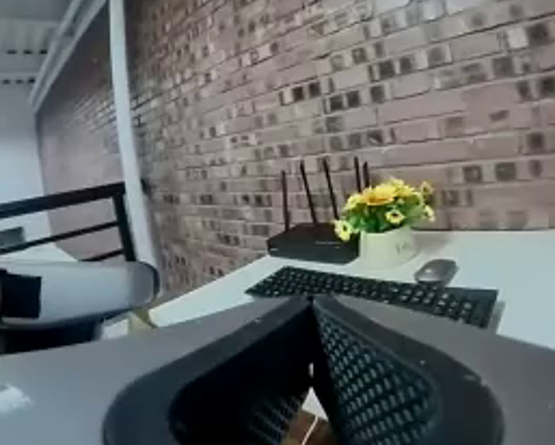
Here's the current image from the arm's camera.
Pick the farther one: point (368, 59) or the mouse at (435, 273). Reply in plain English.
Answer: Point (368, 59) sits farther back.
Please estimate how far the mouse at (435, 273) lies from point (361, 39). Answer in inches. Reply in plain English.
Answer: Looks like 25.4 inches.
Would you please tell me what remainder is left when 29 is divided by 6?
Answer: Dividing 29 by 6 leaves a remainder of 5.
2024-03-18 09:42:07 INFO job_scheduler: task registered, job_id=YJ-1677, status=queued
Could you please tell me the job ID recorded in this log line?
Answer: The job ID is YJ-1677.
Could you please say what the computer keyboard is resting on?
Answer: The white desk
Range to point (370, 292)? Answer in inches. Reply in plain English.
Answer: Roughly 21.6 inches.
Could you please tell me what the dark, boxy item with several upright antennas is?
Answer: A wireless router
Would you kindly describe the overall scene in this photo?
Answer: The photo shows a white desk against a brick wall, seen from just behind a dark gripper. Some computer equipment and a pot of yellow flowers are on the desk. To the left there are a pale pole and a black railing.
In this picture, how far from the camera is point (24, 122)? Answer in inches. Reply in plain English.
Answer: The depth is 172.7 inches.
